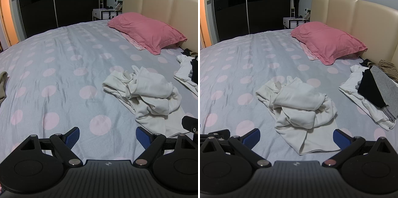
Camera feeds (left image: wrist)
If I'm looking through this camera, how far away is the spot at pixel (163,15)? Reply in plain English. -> Approximately 74.2 cm.
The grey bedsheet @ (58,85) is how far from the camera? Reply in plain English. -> Around 47.9 cm.
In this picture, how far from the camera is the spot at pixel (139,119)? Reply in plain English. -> The spot at pixel (139,119) sits about 34.1 cm away.
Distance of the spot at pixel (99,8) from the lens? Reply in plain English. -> Roughly 181.0 cm from the viewpoint.
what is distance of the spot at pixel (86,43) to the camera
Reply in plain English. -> 76.1 cm.
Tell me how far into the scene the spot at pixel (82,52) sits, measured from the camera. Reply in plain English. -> Close to 66.3 cm.
